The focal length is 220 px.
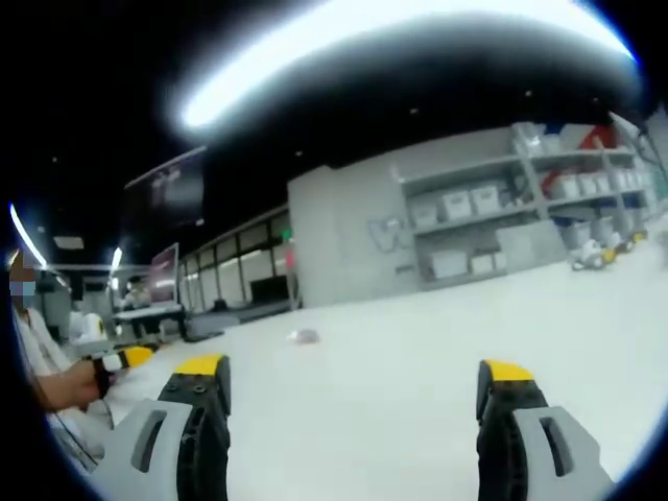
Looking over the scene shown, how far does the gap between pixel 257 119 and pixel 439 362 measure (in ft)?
8.44

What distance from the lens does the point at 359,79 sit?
1.58 m

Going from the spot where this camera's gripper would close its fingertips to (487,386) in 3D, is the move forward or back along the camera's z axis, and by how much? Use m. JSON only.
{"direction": "back", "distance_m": 0.055}

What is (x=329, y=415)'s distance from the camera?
179 millimetres

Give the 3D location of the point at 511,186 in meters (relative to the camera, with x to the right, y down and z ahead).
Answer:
(2.126, -0.975, 2.210)

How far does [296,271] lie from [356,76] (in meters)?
2.56

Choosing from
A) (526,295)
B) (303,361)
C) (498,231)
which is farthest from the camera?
(498,231)

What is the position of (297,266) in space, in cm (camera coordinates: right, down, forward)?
(-73.5, 8.7, 308.5)

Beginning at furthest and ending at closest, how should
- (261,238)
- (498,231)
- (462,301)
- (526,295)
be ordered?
(261,238)
(498,231)
(462,301)
(526,295)

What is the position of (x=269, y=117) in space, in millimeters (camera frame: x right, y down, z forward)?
(-859, -1538, 1898)

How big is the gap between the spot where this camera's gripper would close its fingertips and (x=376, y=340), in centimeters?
32.9

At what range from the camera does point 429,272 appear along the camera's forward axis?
2.59m

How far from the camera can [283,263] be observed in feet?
12.86

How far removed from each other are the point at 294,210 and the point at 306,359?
9.962ft

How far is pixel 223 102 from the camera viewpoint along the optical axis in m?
1.26

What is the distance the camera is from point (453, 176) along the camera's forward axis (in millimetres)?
2201

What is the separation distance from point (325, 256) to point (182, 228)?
7.625 ft

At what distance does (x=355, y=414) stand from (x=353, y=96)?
244.7 cm

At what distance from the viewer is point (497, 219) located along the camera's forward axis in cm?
229.0

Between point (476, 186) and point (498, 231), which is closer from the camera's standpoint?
point (498, 231)

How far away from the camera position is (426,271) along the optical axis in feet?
8.49

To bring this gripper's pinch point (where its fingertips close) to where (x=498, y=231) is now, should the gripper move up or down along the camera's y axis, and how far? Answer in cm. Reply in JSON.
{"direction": "up", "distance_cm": 21.9}

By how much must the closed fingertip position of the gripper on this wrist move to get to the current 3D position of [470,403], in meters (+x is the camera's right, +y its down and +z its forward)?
(0.096, 0.072, 0.018)

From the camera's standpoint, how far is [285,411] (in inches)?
7.49

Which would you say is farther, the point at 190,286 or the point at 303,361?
the point at 190,286

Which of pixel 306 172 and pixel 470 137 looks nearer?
pixel 470 137

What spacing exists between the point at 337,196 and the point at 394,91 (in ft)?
5.63
